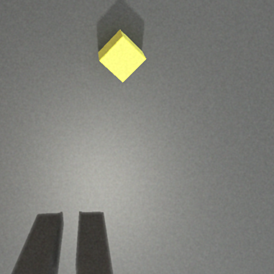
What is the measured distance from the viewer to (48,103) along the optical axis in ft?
1.116

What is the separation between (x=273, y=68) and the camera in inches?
13.91

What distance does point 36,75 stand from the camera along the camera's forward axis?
32.7 cm

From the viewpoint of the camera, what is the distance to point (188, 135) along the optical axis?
0.375 meters

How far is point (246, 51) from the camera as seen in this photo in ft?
1.125

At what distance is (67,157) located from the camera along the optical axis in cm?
36.9

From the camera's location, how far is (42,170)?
0.372m

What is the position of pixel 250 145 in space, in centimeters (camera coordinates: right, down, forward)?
(11.3, 0.8, 38.9)

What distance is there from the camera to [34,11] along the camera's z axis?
0.990 ft

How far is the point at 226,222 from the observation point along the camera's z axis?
0.431 m

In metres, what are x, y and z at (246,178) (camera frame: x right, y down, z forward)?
(0.114, 0.044, 0.407)
